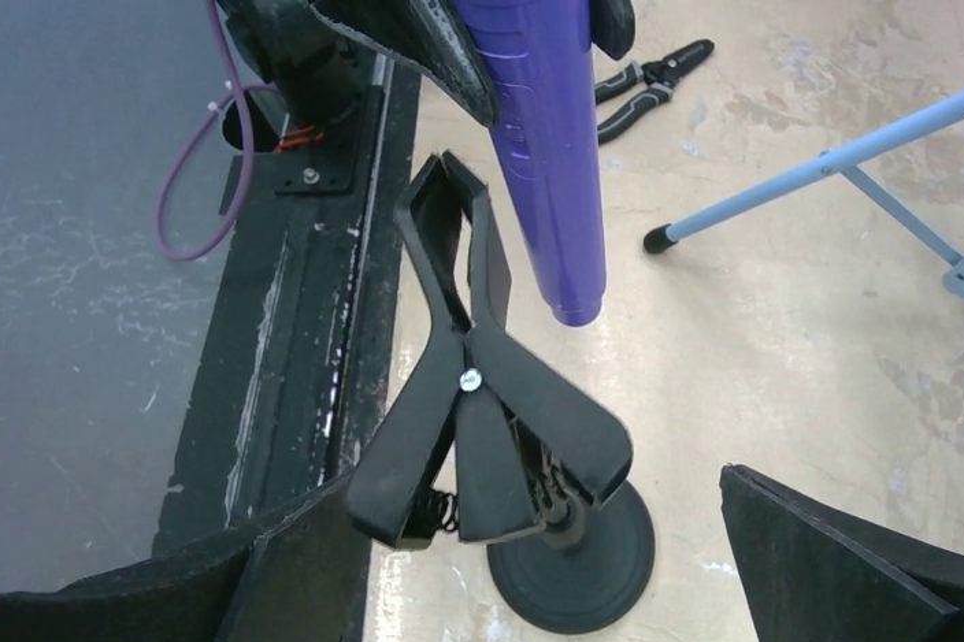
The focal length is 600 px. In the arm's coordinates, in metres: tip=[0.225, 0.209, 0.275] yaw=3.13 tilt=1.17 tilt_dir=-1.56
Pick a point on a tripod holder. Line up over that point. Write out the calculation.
Tripod holder: at (488, 403)
Going straight down, the gripper lands at: (547, 482)
Error right in the image ≈ -0.007 m
Error up in the image ≈ 0.006 m
Image right, in the arm's axes = (cos(yaw), sin(yaw)) = (cos(3.13), sin(3.13)) = (-1.000, 0.012)
Image up, in the arm's axes = (-sin(yaw), cos(yaw)) = (-0.012, -1.000)
Move = error right × image right + error up × image up = -0.007 × (-1.000, 0.012) + 0.006 × (-0.012, -1.000) = (0.007, -0.006) m
Target = tip + move = (0.225, 0.209) + (0.007, -0.006) = (0.232, 0.203) m
Length of the move = √(0.007² + (-0.006)²) = 0.009 m
Lined up before moving (within 0.02 m)? 0.009 < 0.02, so yes
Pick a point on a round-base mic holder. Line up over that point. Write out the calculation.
Round-base mic holder: at (573, 587)
Going straight down, the gripper lands at: (547, 482)
Error right in the image ≈ -0.001 m
Error up in the image ≈ -0.015 m
Image right, in the arm's axes = (cos(yaw), sin(yaw)) = (cos(3.13), sin(3.13)) = (-1.000, 0.012)
Image up, in the arm's axes = (-sin(yaw), cos(yaw)) = (-0.012, -1.000)
Move = error right × image right + error up × image up = -0.001 × (-1.000, 0.012) + (-0.015) × (-0.012, -1.000) = (0.001, 0.015) m
Target = tip + move = (0.225, 0.209) + (0.001, 0.015) = (0.226, 0.224) m
Length of the move = √(0.001² + 0.015²) = 0.015 m
Lined up before moving (within 0.02 m)? 0.015 < 0.02, so yes
